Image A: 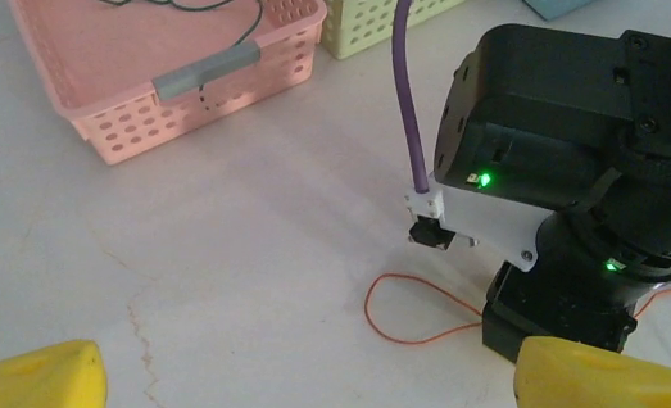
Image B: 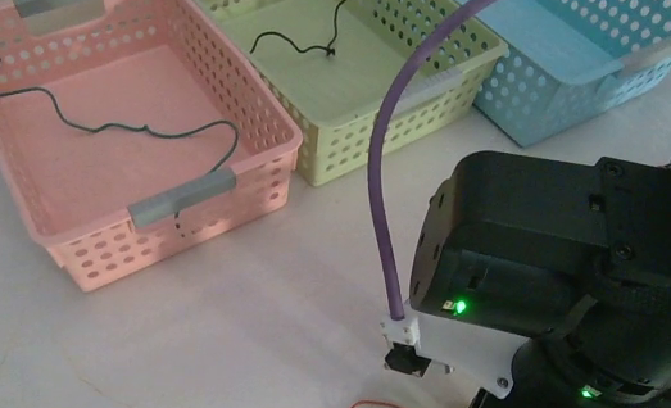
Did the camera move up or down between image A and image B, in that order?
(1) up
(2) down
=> (1) up
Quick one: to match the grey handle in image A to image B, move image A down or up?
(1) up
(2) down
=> (2) down
